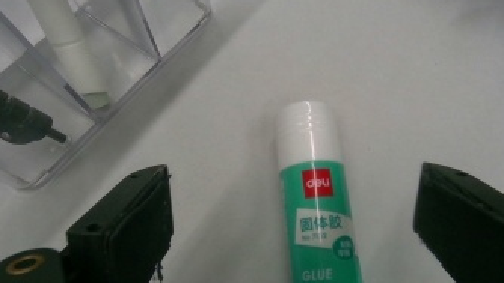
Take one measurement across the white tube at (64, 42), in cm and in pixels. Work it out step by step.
Real size ~ 1.2 cm
Edges: (53, 49), (82, 34)
Size in pixels = sqrt((82 - 53)**2 + (49 - 34)**2) = 33 px
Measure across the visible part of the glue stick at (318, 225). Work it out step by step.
Real size ~ 2.3 cm
Edges: (287, 231), (351, 220)
Size in pixels = sqrt((351 - 287)**2 + (231 - 220)**2) = 65 px
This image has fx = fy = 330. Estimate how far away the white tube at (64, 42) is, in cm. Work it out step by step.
Distance from the camera = focal length * real size / size in pixels = 330 * 1.2 / 33 = 12.0 cm
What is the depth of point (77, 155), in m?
0.144
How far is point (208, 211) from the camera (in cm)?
13.7
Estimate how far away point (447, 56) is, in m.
0.168
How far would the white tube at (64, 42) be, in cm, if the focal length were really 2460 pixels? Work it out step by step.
Distance from the camera = focal length * real size / size in pixels = 2460 * 1.2 / 33 = 89.5 cm
